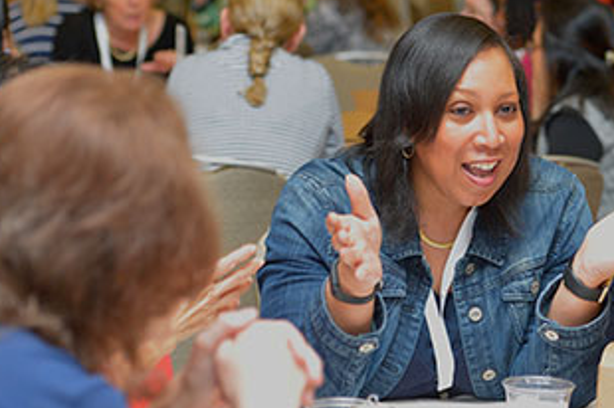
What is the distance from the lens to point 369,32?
22.2 ft

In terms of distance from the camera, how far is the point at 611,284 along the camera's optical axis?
2.65 m

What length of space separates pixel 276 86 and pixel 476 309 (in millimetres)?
2037

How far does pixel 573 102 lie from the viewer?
4361 millimetres

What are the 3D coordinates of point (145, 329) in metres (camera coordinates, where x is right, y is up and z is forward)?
(-0.13, -0.10, 1.26)

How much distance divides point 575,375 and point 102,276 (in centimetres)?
142

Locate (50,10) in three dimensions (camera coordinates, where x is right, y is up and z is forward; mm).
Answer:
(-1020, 770, 6177)

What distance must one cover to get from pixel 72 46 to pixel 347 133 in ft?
5.16

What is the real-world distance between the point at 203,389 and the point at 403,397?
1072 mm

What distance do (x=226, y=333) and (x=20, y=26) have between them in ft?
15.9

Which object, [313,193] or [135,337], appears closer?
[135,337]

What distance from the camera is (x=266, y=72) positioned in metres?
4.47

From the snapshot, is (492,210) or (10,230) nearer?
(10,230)

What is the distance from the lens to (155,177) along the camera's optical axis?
1.21 meters

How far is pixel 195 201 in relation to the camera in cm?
124

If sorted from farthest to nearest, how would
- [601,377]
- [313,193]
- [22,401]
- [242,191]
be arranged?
[242,191]
[313,193]
[601,377]
[22,401]

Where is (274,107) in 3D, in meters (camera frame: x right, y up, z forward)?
(-0.09, 0.28, 4.41)

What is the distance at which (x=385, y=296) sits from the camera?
248 centimetres

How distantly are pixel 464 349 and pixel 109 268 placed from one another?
137cm

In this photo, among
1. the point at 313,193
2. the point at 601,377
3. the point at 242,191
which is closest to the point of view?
the point at 601,377

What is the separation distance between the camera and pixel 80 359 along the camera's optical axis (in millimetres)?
1236

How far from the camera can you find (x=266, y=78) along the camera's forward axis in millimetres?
4467

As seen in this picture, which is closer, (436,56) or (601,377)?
(601,377)
